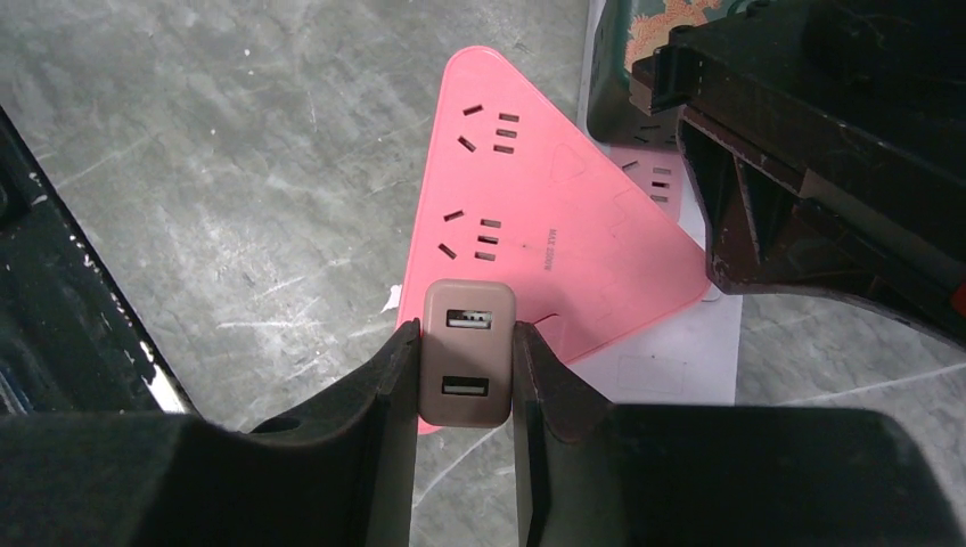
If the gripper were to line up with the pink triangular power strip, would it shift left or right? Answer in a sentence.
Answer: That's right.
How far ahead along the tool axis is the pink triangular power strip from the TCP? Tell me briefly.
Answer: The pink triangular power strip: 5.2 centimetres.
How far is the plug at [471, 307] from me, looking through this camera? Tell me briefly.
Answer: 13.6 centimetres, roughly.
